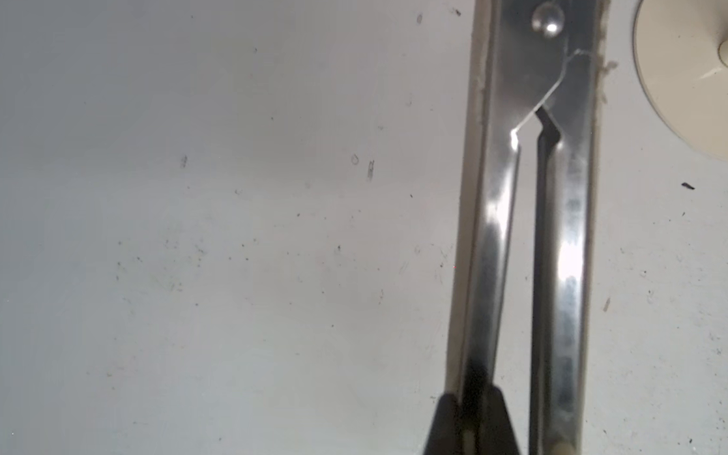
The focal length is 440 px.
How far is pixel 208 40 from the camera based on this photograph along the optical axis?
26.6 cm

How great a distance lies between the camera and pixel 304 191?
0.843 feet

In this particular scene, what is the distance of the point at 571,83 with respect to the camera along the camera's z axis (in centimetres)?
7.5

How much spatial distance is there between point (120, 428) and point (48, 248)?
90 millimetres

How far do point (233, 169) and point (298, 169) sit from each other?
1.34 inches

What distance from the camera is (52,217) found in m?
0.262

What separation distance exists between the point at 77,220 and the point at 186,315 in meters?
0.072

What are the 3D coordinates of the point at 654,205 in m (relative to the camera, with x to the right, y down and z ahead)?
(0.182, -0.011, 0.246)

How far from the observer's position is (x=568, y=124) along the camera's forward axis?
0.077 metres

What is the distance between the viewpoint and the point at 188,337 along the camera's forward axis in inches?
9.99

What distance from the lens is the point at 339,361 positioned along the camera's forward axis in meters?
0.250

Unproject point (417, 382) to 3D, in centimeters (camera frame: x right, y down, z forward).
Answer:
(3.1, 7.6, 24.7)

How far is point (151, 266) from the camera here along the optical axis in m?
0.258

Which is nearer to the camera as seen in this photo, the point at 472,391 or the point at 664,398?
the point at 472,391

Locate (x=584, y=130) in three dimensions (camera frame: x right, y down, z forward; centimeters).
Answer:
(4.2, -1.7, 7.6)

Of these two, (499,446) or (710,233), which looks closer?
(499,446)

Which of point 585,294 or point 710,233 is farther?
point 710,233

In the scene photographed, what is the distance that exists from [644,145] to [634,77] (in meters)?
0.044

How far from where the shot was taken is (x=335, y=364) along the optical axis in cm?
24.9

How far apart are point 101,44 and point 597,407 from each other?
13.20 inches

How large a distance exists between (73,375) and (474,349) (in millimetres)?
230
